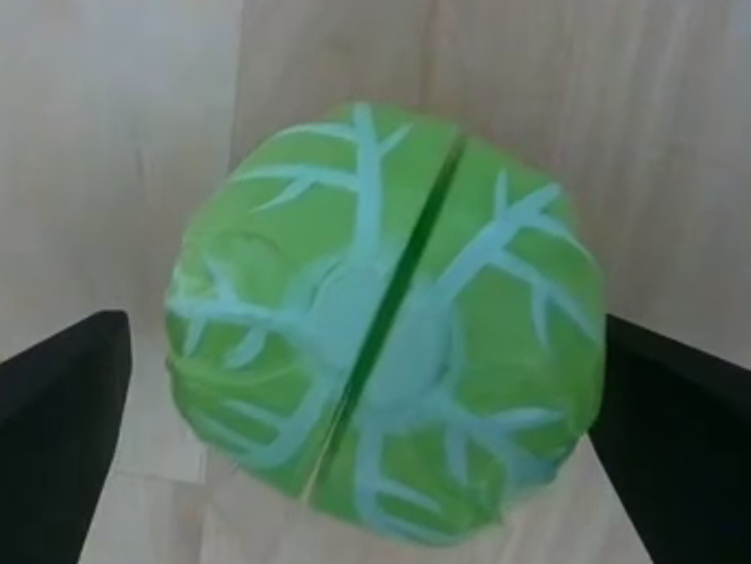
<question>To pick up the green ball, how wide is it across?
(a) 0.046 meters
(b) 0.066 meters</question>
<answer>a</answer>
